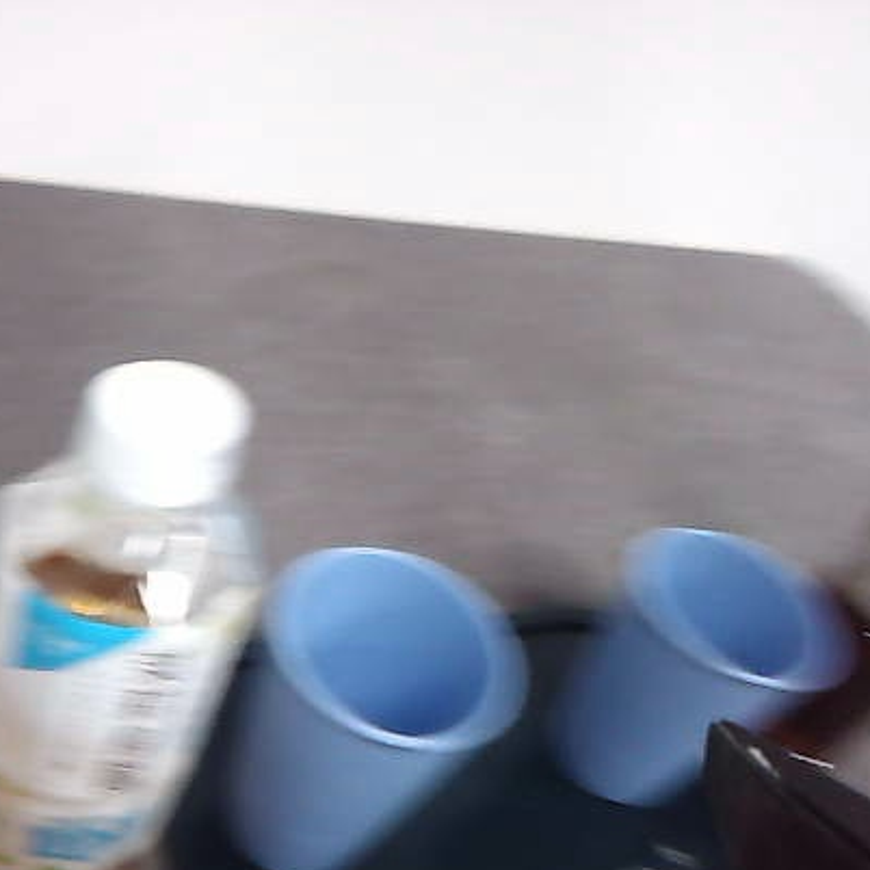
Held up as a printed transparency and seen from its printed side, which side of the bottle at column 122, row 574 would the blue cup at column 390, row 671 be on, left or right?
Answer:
right
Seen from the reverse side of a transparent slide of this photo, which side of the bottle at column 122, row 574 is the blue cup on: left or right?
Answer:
left
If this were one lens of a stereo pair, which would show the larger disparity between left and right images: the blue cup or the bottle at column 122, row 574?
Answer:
the bottle
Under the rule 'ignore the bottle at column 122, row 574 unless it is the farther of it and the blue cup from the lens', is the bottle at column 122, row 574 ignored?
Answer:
yes
